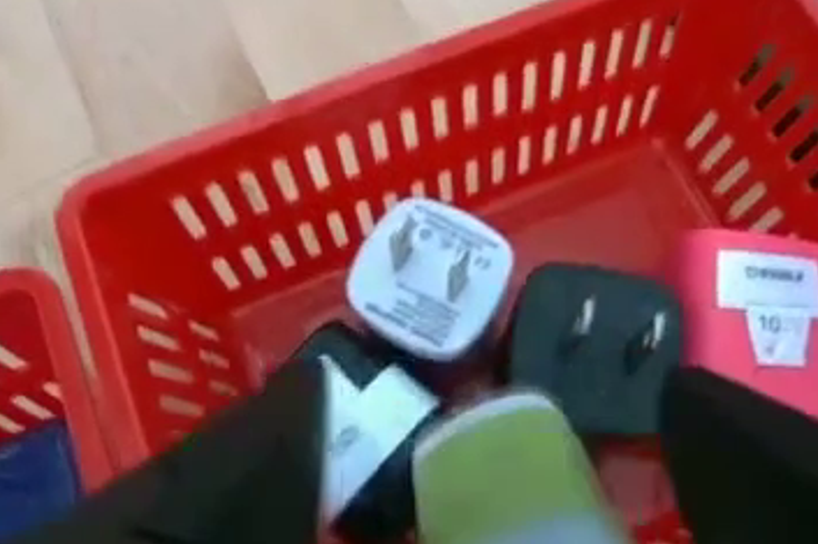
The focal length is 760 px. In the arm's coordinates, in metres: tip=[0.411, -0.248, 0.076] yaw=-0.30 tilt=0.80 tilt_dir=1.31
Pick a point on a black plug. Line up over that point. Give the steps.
Black plug: pixel (594, 341)
Going straight down, the gripper lands at: (488, 398)
Offset right in the image ≈ 0.020 m
Offset up in the image ≈ 0.013 m
Image right, in the arm's axes = (cos(yaw), sin(yaw)) = (cos(-0.30), sin(-0.30)) = (0.955, -0.296)
Image up, in the arm's axes = (-sin(yaw), cos(yaw)) = (0.296, 0.955)
Move = offset right × image right + offset up × image up = 0.020 × (0.955, -0.296) + 0.013 × (0.296, 0.955) = (0.023, 0.006) m
Target = tip + move = (0.411, -0.248) + (0.023, 0.006) = (0.434, -0.242) m
Length of the move = √(0.023² + 0.006²) = 0.024 m
Lined up already (within 0.02 m)? 0.024 ≥ 0.02, so no
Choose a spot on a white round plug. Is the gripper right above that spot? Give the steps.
White round plug: pixel (429, 283)
Going straight down, the gripper lands at: (488, 398)
Offset right in the image ≈ -0.009 m
Offset up in the image ≈ 0.025 m
Image right, in the arm's axes = (cos(yaw), sin(yaw)) = (cos(-0.30), sin(-0.30)) = (0.955, -0.296)
Image up, in the arm's axes = (-sin(yaw), cos(yaw)) = (0.296, 0.955)
Move = offset right × image right + offset up × image up = -0.009 × (0.955, -0.296) + 0.025 × (0.296, 0.955) = (-0.001, 0.027) m
Target = tip + move = (0.411, -0.248) + (-0.001, 0.027) = (0.410, -0.221) m
Length of the move = √((-0.001)² + 0.027²) = 0.027 m
Lined up (within 0.02 m)? 0.027 ≥ 0.02, so no
